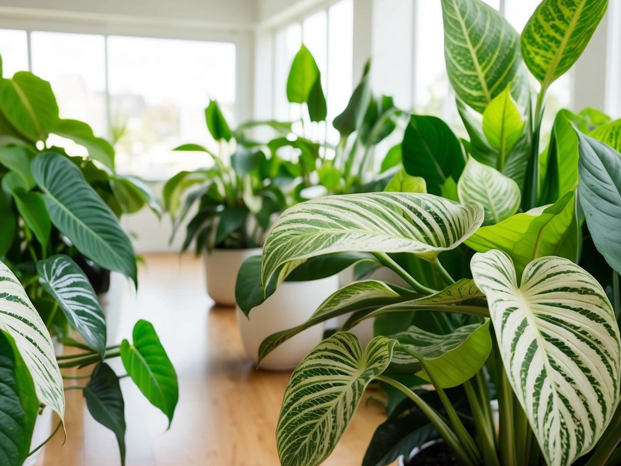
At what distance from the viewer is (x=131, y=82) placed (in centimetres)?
611

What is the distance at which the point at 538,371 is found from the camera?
0.53 m

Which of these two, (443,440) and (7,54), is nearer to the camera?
(443,440)

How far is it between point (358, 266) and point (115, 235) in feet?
1.68

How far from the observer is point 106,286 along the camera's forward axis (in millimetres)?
3303

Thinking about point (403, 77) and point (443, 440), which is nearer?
point (443, 440)

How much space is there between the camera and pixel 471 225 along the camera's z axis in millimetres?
642

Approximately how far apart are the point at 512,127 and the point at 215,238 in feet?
7.87

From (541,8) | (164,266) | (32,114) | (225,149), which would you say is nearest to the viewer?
(541,8)

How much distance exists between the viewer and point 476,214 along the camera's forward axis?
0.66m

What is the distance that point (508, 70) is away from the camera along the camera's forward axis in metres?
0.96

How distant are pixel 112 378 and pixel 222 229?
75.8 inches

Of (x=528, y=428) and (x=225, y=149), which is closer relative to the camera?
(x=528, y=428)

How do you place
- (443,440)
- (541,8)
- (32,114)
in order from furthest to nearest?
(32,114)
(443,440)
(541,8)

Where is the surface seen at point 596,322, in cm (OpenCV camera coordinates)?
(25, 8, 58)

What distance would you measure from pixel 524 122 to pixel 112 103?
563cm

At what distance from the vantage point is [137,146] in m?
6.18

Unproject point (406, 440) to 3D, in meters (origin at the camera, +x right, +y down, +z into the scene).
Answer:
(0.15, 0.32, 1.00)

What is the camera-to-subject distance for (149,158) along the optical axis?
6215mm

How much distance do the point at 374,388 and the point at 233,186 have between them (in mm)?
1565

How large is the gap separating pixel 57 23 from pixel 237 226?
148 inches

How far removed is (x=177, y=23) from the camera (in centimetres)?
603

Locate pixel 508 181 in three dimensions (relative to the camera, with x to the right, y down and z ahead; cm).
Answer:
(25, -7, 85)
